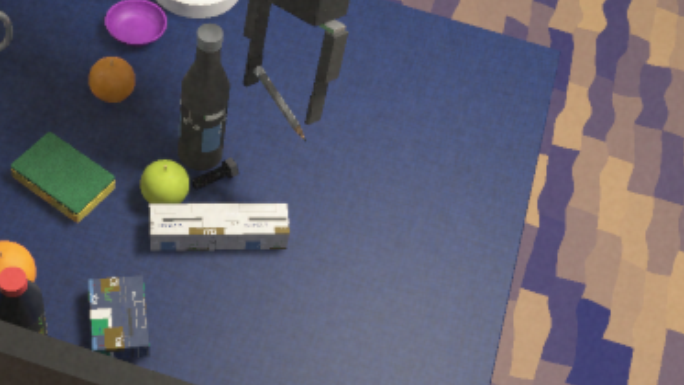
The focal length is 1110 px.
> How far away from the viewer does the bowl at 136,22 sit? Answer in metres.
1.58
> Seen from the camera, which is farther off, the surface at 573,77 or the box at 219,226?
surface at 573,77
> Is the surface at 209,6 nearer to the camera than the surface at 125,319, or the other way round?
surface at 125,319
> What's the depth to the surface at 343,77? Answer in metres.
1.58
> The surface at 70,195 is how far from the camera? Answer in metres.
1.37
